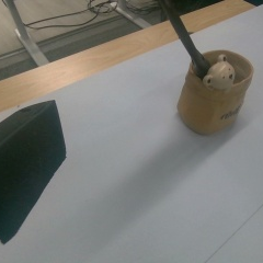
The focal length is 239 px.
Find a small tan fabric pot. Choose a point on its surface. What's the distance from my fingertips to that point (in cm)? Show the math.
Where the fingertips would meet: pixel (175, 121), depth ≈ 10.8 cm
Small tan fabric pot: pixel (214, 93), depth ≈ 25.4 cm
Forward = object depth - fingertip depth = 25.4 - 10.8 = 14.6 cm
Right of the fingertips ≈ 4.7 cm
Down from the fingertips ≈ -3.6 cm
Straight-line distance = √(forward² + right² + down²) = √(14.6² + 4.7² + (-3.6)²) = 15.8 cm
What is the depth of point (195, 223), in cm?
23.8
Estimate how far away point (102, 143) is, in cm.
29.3
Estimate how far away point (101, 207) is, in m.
0.243
